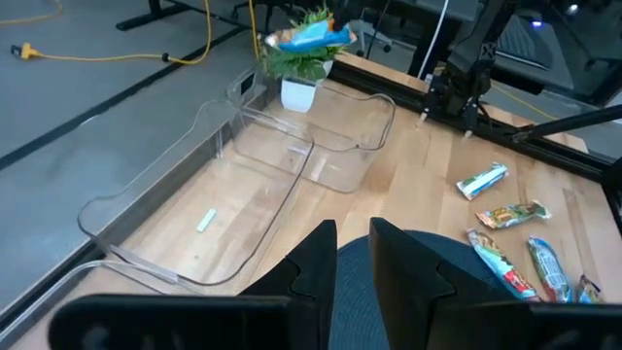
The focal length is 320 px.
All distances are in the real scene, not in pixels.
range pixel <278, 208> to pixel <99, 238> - 22.9 cm.
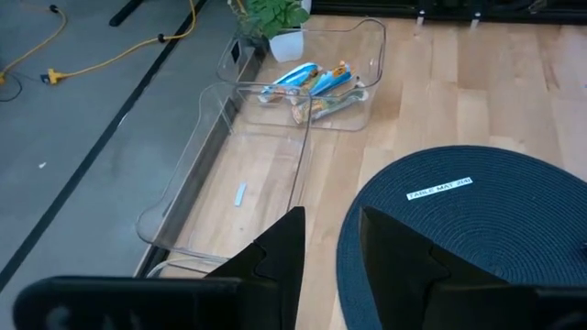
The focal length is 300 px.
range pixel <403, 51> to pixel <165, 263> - 57.7 cm.
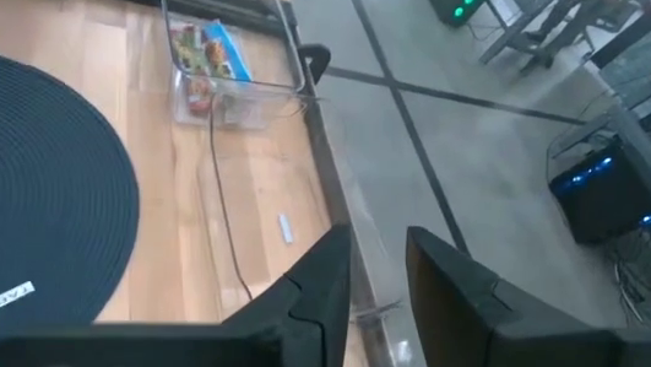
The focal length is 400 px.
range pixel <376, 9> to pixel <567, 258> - 214.3 cm.
